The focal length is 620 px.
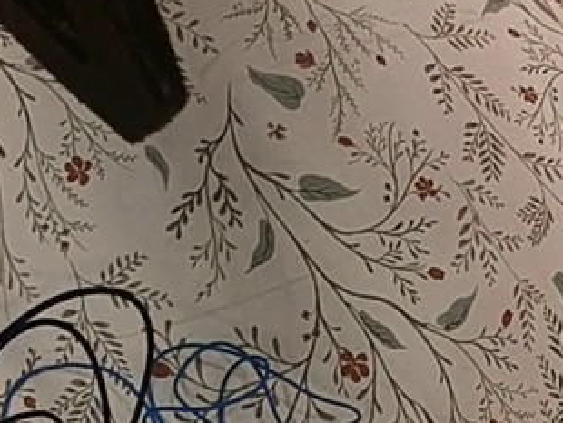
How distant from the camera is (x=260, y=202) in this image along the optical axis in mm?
306

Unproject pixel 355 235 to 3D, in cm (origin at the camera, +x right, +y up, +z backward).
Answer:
(3.7, -1.2, -31.4)

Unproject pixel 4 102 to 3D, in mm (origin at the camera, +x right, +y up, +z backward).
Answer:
(-137, 57, -286)

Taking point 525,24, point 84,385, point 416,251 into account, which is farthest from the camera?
point 525,24

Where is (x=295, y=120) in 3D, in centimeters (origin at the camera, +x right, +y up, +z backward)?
(0.7, 4.8, -32.5)

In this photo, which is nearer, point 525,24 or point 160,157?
point 160,157

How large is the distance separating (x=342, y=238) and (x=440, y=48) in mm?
146

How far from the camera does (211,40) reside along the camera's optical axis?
12.86 inches

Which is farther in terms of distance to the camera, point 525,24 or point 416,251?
point 525,24

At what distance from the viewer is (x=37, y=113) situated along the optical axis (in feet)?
0.947

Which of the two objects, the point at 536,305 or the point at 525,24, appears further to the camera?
the point at 525,24

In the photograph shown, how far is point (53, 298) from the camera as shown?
26.5 cm

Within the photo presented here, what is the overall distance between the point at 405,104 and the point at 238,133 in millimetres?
101

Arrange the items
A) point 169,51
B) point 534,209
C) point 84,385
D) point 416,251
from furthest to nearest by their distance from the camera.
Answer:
point 534,209, point 416,251, point 84,385, point 169,51

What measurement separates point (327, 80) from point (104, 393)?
20.1cm

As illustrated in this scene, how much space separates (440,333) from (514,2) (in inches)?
9.70

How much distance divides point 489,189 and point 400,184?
59 millimetres

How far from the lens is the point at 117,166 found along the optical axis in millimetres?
292

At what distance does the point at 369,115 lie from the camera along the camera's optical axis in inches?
13.32

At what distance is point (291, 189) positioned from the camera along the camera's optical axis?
12.28 inches

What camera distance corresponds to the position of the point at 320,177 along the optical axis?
0.319 meters

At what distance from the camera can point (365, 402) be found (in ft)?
0.948

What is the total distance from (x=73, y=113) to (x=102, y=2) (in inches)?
9.27
